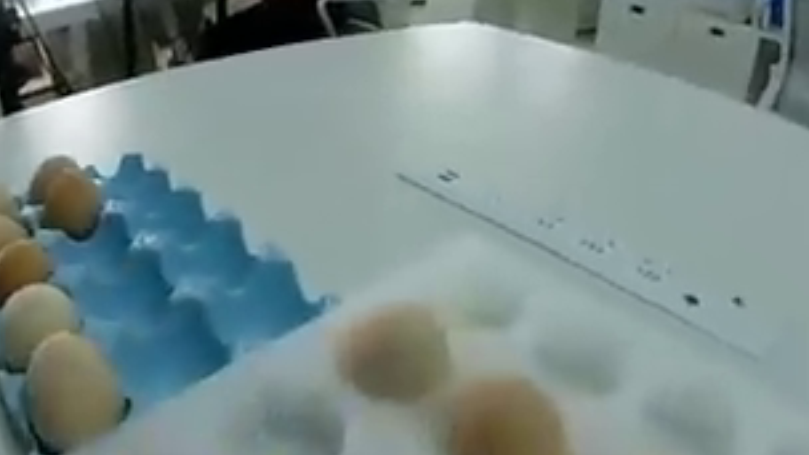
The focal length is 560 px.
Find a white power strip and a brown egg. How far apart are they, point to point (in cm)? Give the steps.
White power strip: at (650, 283), depth ~ 32.1 cm
Brown egg: at (392, 352), depth ~ 19.2 cm
Offset in the image plane ~ 14.2 cm
Depth offset = 32.1 - 19.2 = 12.9 cm
Total distance = sqrt(offset in the image plane**2 + depth offset**2) = sqrt(14.2**2 + 12.9**2) = 19.2 cm
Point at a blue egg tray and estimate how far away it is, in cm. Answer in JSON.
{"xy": [171, 291], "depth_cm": 23.2}
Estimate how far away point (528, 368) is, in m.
0.207
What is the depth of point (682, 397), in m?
0.199
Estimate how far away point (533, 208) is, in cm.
38.9
